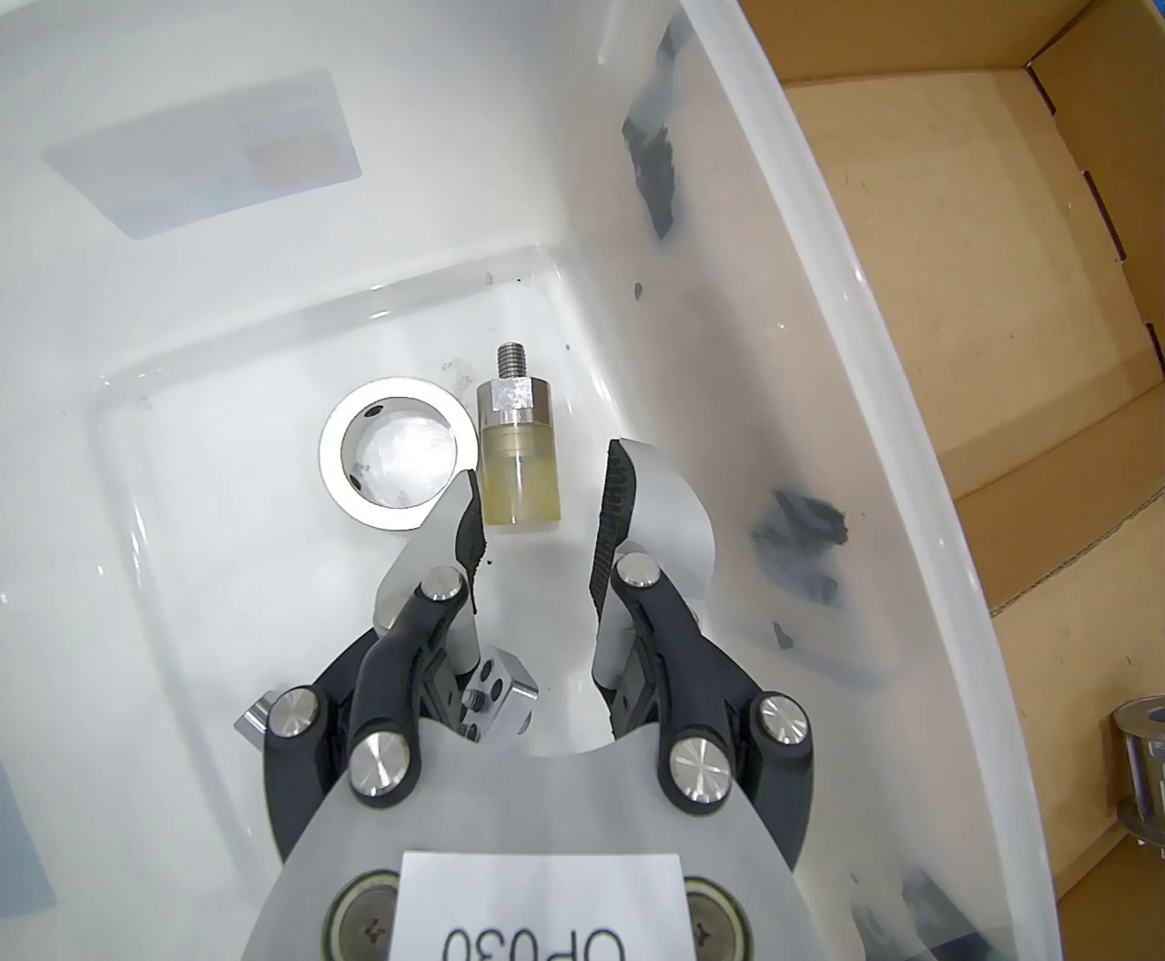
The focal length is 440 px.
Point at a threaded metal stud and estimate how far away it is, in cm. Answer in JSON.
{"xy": [517, 444], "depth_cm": 13.4}
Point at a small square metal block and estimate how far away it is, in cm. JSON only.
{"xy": [498, 693], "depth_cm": 12.9}
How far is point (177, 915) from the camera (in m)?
0.13
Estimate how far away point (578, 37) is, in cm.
9.2
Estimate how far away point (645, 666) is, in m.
0.08
